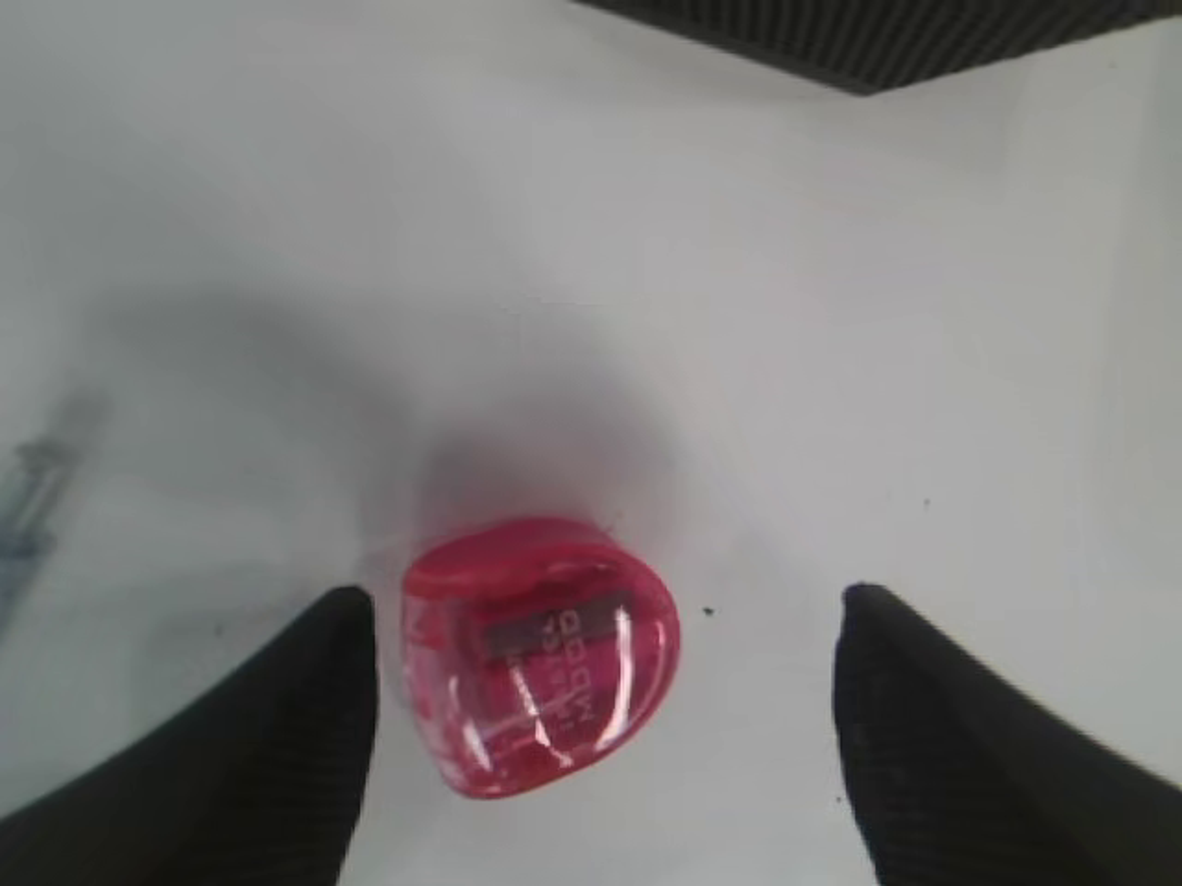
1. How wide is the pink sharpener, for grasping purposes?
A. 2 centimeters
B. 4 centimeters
B
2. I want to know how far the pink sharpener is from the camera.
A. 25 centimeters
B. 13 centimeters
B
